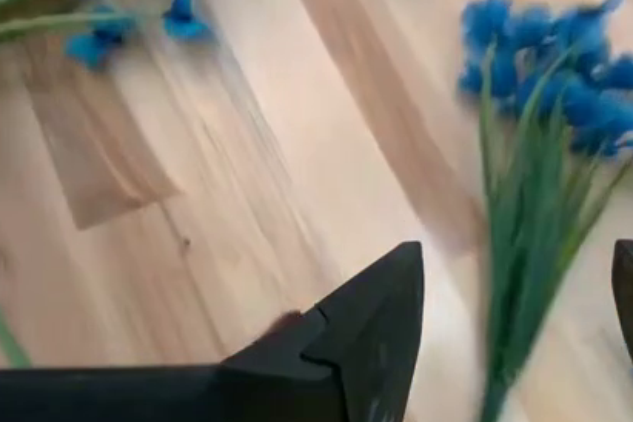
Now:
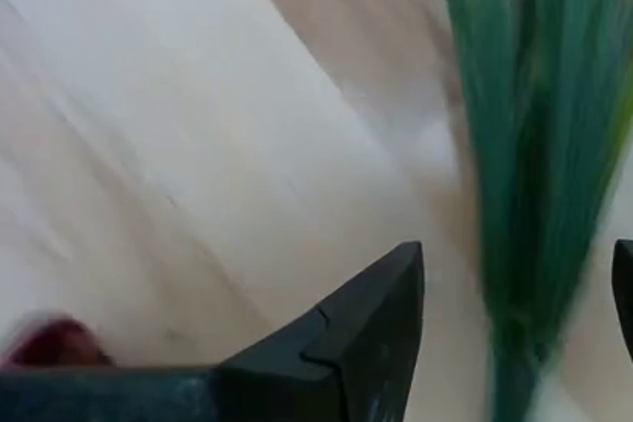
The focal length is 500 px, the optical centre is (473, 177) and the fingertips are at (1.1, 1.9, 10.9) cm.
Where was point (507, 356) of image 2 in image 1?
[493, 374]
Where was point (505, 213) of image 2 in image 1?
[500, 303]
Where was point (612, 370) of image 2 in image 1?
[546, 395]
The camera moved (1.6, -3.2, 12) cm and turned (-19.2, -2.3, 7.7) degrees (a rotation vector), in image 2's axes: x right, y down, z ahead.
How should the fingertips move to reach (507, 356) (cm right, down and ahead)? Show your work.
Same point in image 1: (493, 374)
Lens distortion: small
With the camera's turn undone = (493, 374) rotated by (19.2, 2.3, -7.7) degrees = (525, 193)
Parallax in y = 193 - 356 = -163 px
Pixels from centre = 193 - 177 = 16 px
Depth = (focal length · move down - pixels from centre · move ahead) / parallax = (500 · (-3.2) - 16 · 12) / (-163) = (-1600 - 192) / (-163) = -1792 / (-163) = 11.0 cm
Right of the camera = (x - centre x) · depth / focal length = (507 - 473) · 11.0 / 500 = 0.7 cm
Down from the camera = (y - centre y) · depth / focal length = (356 - 177) · 11.0 / 500 = 3.9 cm
Offset = (right, down, depth) - fingertips = (0.7, 3.9, 11.0) - (1.1, 1.9, 10.9) = (-0.4, 2.0, 0.1) cm
Between the fingers? no
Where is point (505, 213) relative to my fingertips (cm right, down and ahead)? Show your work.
Same point in image 1: (500, 303)
Lens distortion: small
With the camera's turn undone = (500, 303) rotated by (19.2, 2.3, -7.7) degrees = (524, 127)
Parallax in y = 127 - 213 = -86 px
Pixels from centre = 127 - 177 = -50 px
Depth = (focal length · move down - pixels from centre · move ahead) / parallax = (500 · (-3.2) - (-50) · 12) / (-86) = (-1600 - (-600)) / (-86) = -1000 / (-86) = 11.6 cm
Right of the camera = (x - centre x) · depth / focal length = (505 - 473) · 11.6 / 500 = 0.7 cm
Down from the camera = (y - centre y) · depth / focal length = (213 - 177) · 11.6 / 500 = 0.8 cm
Offset = (right, down, depth) - fingertips = (0.7, 0.8, 11.6) - (1.1, 1.9, 10.9) = (-0.4, -1.1, 0.7) cm
Between the fingers? maybe
